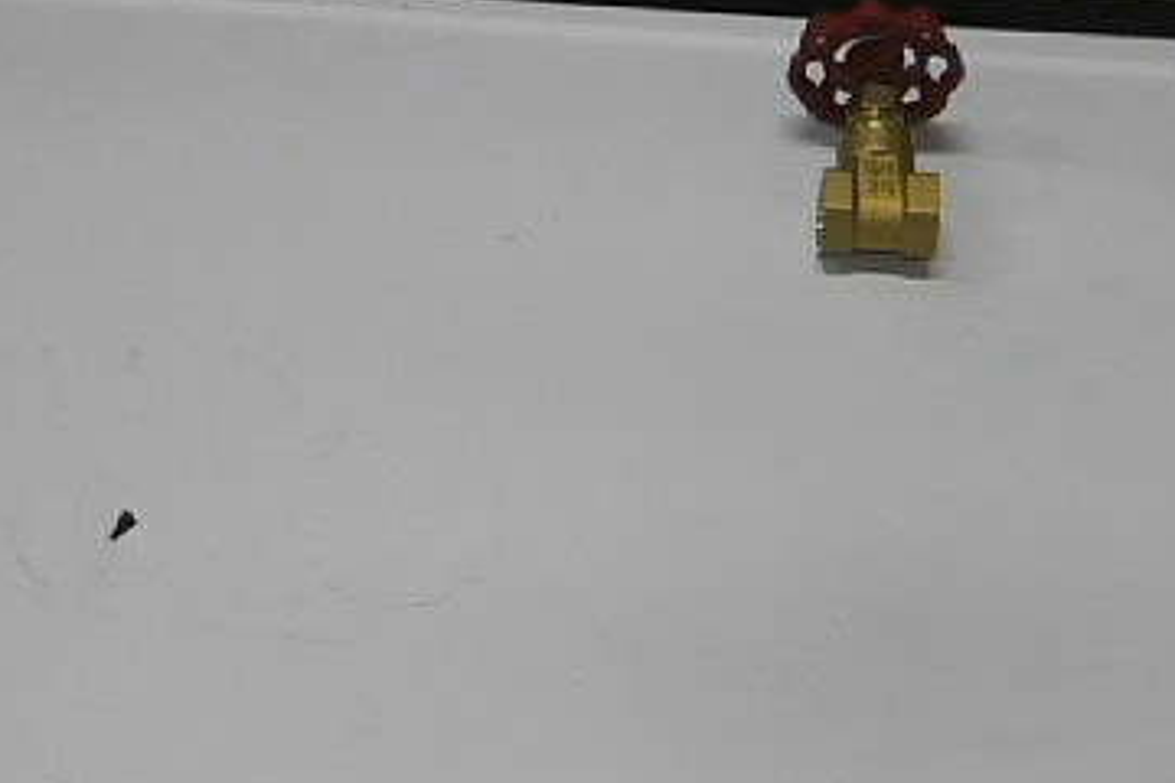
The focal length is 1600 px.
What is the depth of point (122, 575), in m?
0.382
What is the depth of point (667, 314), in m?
0.450
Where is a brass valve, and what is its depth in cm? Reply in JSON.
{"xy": [873, 70], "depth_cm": 47.9}
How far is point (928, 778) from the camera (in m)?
0.364
